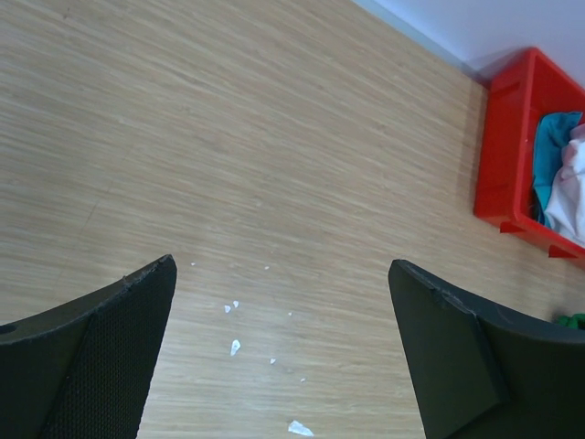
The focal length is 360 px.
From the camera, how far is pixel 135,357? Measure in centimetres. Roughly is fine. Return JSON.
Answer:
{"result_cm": 11}
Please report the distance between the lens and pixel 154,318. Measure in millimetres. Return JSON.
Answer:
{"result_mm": 124}
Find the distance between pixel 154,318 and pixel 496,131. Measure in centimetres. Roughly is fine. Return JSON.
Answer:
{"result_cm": 61}
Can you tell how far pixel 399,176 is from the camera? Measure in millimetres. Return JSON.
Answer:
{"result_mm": 507}
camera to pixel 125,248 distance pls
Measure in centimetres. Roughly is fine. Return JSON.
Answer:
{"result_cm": 34}
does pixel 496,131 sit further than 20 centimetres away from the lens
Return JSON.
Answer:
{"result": true}
